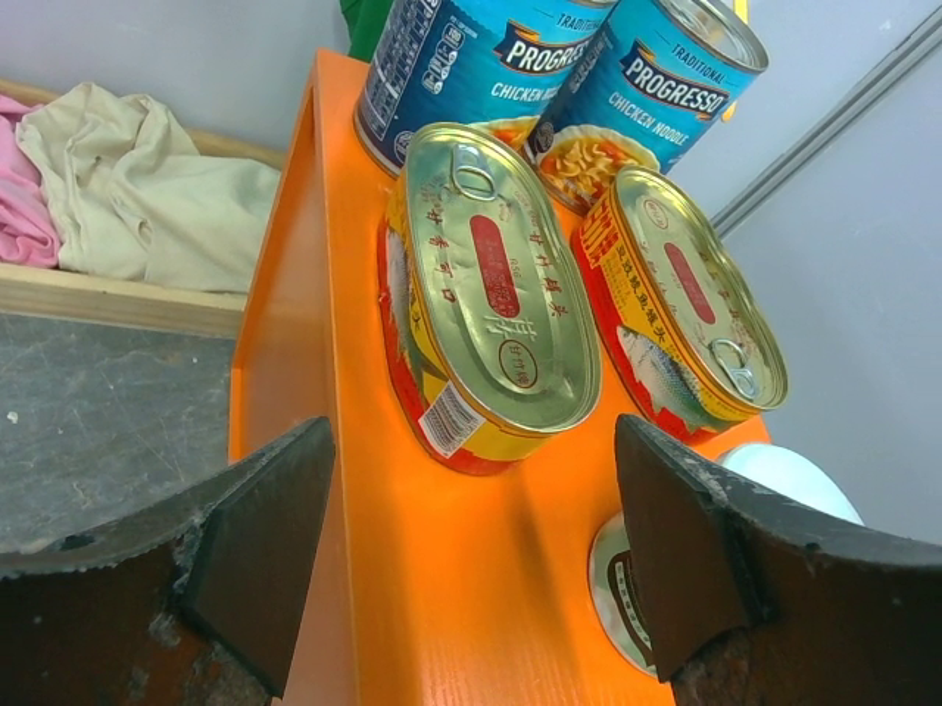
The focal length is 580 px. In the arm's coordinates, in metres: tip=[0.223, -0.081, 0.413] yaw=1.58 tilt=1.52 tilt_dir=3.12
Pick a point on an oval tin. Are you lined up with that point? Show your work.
Oval tin: at (492, 344)
Where the gripper would land if lowered vertically: (394, 502)
Offset right in the picture ≈ 0.017 m
Offset up in the picture ≈ 0.045 m
Picture right, in the arm's axes = (cos(yaw), sin(yaw)) = (cos(1.58), sin(1.58)) = (-0.009, 1.000)
Picture up, in the arm's axes = (-sin(yaw), cos(yaw)) = (-1.000, -0.009)
Move = offset right × picture right + offset up × picture up = 0.017 × (-0.009, 1.000) + 0.045 × (-1.000, -0.009) = (-0.045, 0.017) m
Goal = tip + move = (0.223, -0.081) + (-0.045, 0.017) = (0.178, -0.064) m
Length of the move = √((-0.045)² + 0.017²) = 0.048 m
Lined up (within 0.02 m)? 0.048 ≥ 0.02, so no
